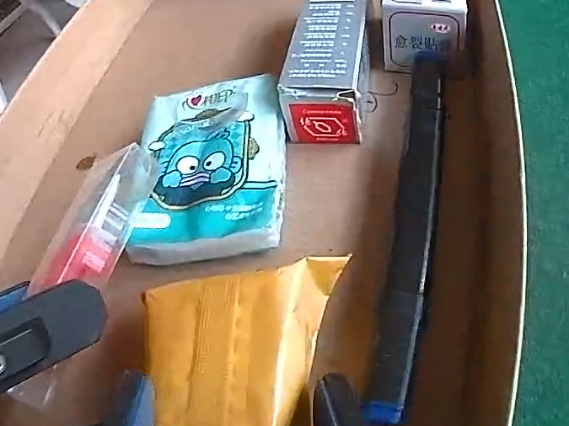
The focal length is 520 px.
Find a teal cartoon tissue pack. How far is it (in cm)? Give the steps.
Position in the image: (211, 173)
Endpoints: (146, 170), (286, 170)
Size in the image = 286 − 146 = 140 px
Actual size ≈ 4.7 cm
Depth = focal length × actual size / size in the image = 520 × 4.7 / 140 = 17.5 cm
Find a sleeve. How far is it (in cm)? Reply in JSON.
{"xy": [88, 240], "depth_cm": 15.4}
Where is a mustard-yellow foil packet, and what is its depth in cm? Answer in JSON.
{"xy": [236, 387], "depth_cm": 11.6}
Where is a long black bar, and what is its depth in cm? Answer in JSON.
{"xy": [413, 236], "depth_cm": 14.2}
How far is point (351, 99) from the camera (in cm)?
16.1
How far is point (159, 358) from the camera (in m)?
0.128
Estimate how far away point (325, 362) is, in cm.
14.4
